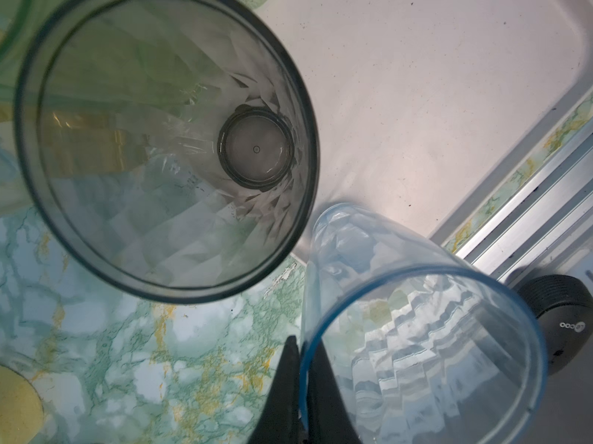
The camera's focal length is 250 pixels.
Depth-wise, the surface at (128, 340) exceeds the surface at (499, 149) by 6 cm.
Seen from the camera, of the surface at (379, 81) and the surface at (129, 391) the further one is the surface at (129, 391).
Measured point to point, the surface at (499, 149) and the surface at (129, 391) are 41 cm apart.
